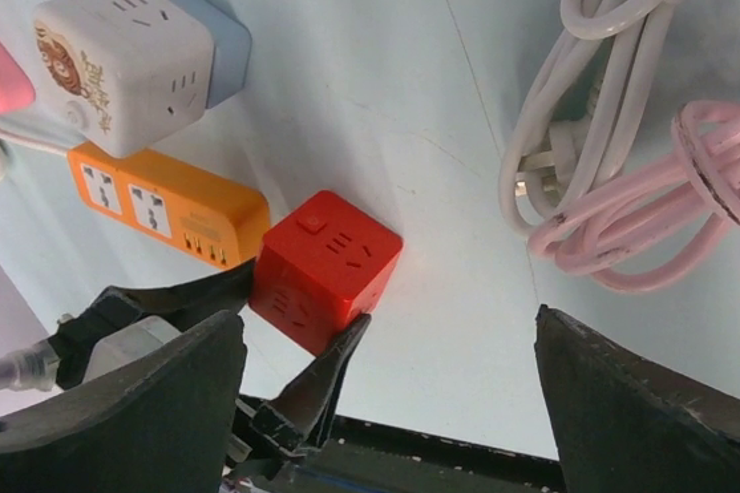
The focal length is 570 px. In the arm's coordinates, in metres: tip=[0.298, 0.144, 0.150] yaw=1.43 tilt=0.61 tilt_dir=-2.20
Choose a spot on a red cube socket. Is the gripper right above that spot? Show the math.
Red cube socket: pixel (330, 249)
Spot straight below the gripper: (536, 157)
Error right in the image: about -0.101 m
Error up in the image: about -0.077 m
Image right, in the arm's axes = (cos(yaw), sin(yaw)) = (cos(1.43), sin(1.43)) = (0.140, 0.990)
Image up, in the arm's axes = (-sin(yaw), cos(yaw)) = (-0.990, 0.140)
Move = error right * image right + error up * image up = -0.101 * (0.140, 0.990) + (-0.077) * (-0.990, 0.140) = (0.062, -0.111) m
New position = tip + move = (0.298, 0.144) + (0.062, -0.111) = (0.360, 0.033) m
Length of the move = sqrt(0.062^2 + (-0.111)^2) = 0.127 m
Lined up (within 0.02 m)? 0.127 >= 0.02, so no
